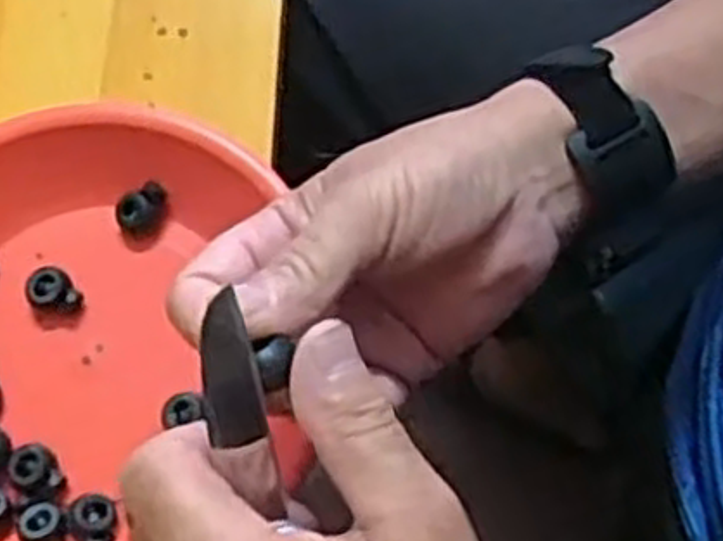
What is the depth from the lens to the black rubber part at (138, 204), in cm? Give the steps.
Opposite edges: (147, 181), (147, 235)
Real span across the line of sight ~ 2.3 cm
Apparent span = 235 - 181 = 54 px
Focal length ~ 1150 px
Depth = focal length * real span / apparent span = 1150 * 2.3 / 54 = 49.0 cm
